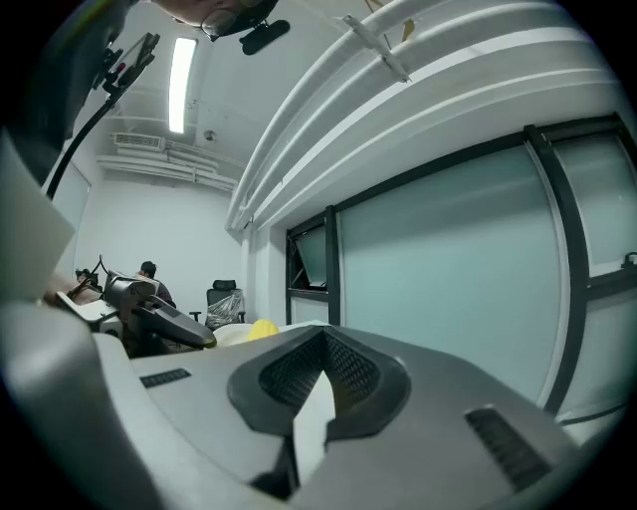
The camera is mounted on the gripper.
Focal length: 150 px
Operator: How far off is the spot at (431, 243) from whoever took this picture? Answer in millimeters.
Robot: Roughly 778 mm
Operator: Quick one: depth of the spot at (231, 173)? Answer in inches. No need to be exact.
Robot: Roughly 88 in
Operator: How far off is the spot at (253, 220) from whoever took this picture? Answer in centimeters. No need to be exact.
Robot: Roughly 230 cm
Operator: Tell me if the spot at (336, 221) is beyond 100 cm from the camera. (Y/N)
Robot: Y
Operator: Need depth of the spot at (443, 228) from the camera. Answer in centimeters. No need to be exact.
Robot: Roughly 72 cm
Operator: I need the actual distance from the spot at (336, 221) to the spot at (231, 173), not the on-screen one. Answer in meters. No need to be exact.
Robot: Roughly 2.20 m
